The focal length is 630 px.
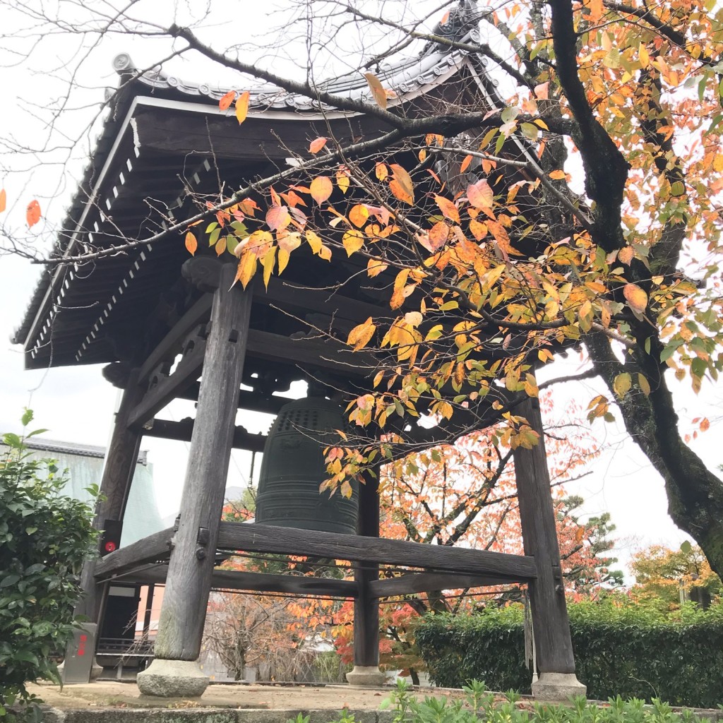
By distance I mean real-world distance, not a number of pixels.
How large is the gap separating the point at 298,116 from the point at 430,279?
71.8 inches

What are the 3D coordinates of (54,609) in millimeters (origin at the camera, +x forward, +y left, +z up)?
(3764, 1838, -1484)

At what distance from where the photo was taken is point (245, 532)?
4.46 m

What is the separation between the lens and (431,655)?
9.80 metres

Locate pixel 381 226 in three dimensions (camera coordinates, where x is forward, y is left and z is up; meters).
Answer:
(5.28, -0.17, 1.13)

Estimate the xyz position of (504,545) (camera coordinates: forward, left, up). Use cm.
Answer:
(1346, -306, -393)

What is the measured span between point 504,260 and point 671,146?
246cm

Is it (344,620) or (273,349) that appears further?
(344,620)

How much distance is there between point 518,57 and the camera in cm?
480

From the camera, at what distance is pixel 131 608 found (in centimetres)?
725

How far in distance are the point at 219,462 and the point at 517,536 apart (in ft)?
34.3

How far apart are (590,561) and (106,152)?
16.0 metres

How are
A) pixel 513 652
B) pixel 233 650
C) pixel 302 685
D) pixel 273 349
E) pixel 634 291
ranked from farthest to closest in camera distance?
pixel 233 650
pixel 513 652
pixel 302 685
pixel 273 349
pixel 634 291

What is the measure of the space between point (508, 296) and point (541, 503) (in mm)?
2571

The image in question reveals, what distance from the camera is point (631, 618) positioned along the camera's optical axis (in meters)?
8.00

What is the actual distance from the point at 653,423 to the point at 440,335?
1709 millimetres

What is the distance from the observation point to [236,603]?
48.6 feet

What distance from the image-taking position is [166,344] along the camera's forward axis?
6.43 metres

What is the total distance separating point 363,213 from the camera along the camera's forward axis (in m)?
3.26

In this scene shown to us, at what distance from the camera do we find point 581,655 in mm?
8047

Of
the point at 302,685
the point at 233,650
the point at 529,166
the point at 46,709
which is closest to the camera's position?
the point at 46,709

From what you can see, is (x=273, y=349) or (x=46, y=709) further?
(x=273, y=349)

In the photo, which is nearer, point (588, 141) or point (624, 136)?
point (588, 141)
